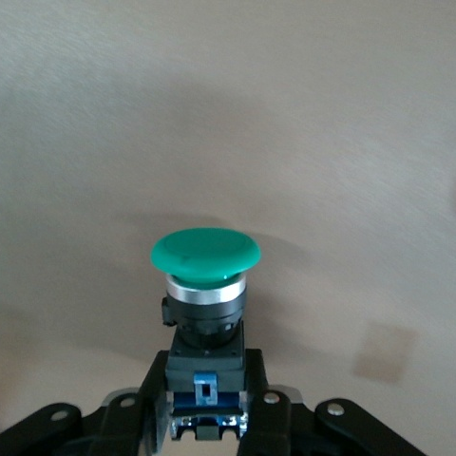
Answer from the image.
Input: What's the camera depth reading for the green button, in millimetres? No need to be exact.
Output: 120 mm
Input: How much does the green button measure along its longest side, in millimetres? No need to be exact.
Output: 36 mm
